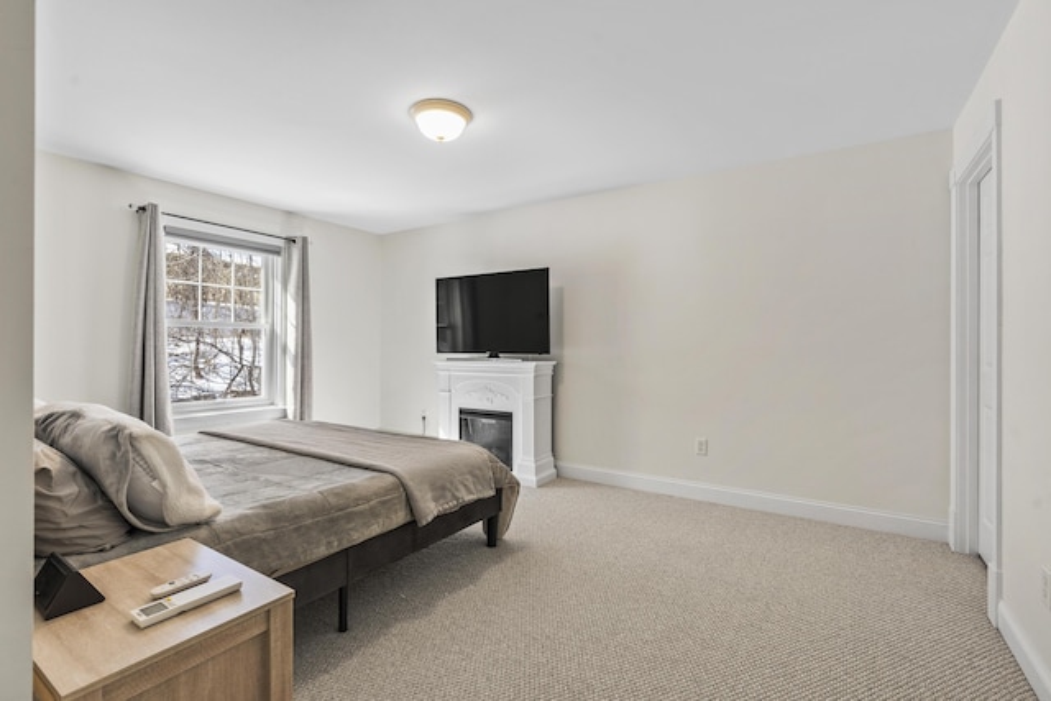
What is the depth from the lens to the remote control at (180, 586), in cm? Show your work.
Edge pixels: (149, 596), (211, 573)
True span parallel to the image plane ≈ 16.2 cm
Span in the image = √((211 − 149)² + (596 − 573)²) = 66 px
Focal length ≈ 510 px
Depth = focal length × true span ÷ span in the image = 510 × 16.2 ÷ 66 = 125.2 cm
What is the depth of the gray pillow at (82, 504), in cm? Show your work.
Edge pixels: (38, 439), (38, 559)
True span parallel to the image plane ≈ 34.7 cm
Span in the image = 559 − 439 = 120 px
Depth = focal length × true span ÷ span in the image = 510 × 34.7 ÷ 120 = 147.5 cm
